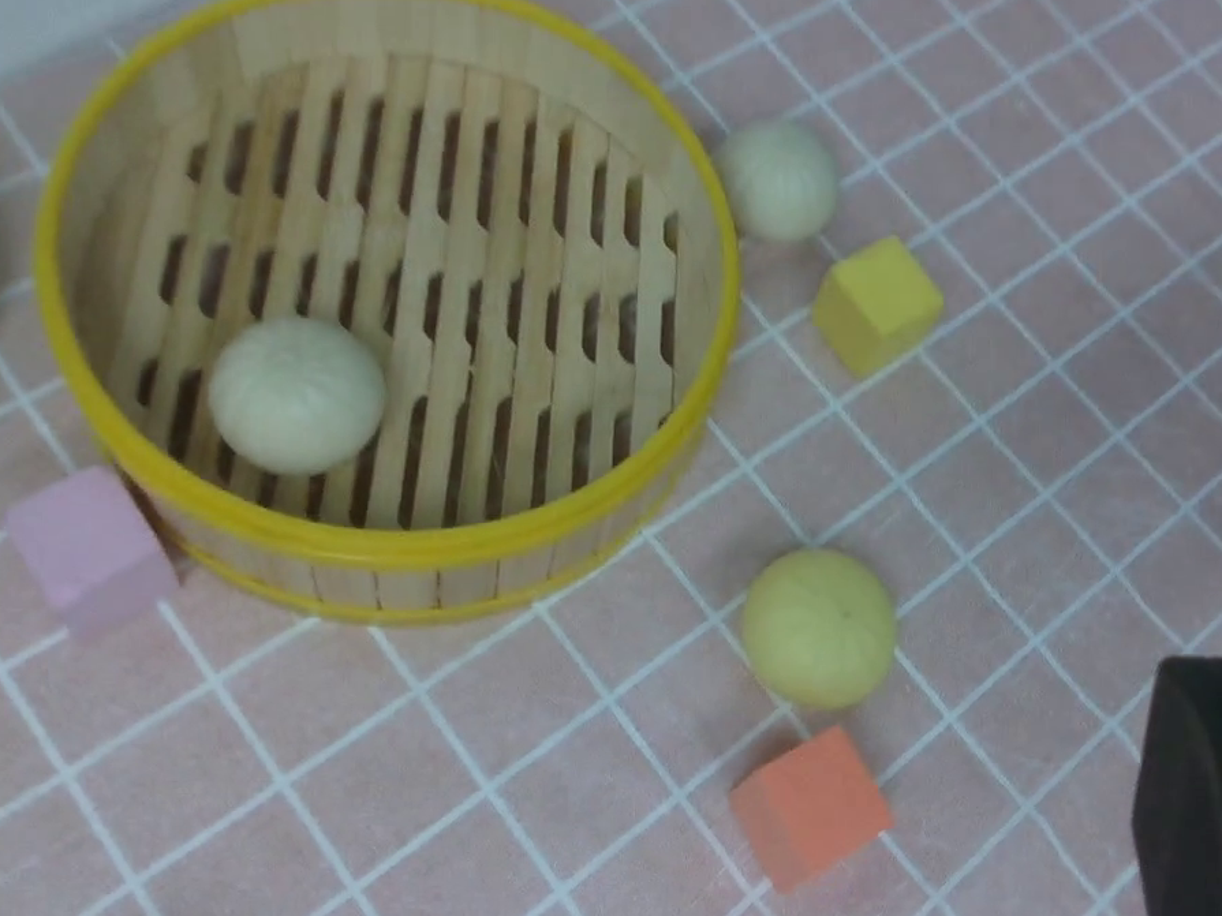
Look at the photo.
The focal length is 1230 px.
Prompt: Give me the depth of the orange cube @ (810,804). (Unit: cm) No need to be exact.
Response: Roughly 38 centimetres from the viewpoint.

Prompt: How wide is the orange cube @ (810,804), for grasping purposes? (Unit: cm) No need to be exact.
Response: Approximately 5 centimetres.

